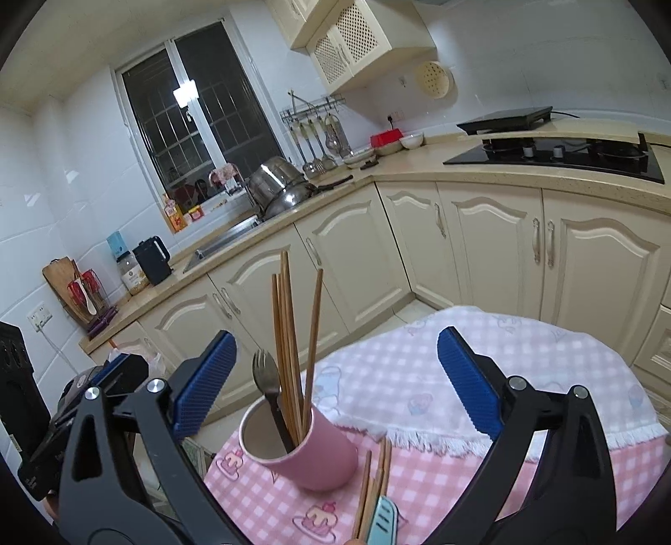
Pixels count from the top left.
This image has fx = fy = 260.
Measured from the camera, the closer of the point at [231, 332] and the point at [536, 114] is the point at [536, 114].
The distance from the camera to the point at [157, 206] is 128.9 centimeters.
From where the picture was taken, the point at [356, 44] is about 100.5 centimeters away.
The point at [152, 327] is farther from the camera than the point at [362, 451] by 69.3 centimeters.
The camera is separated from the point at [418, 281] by 134.7 centimeters.
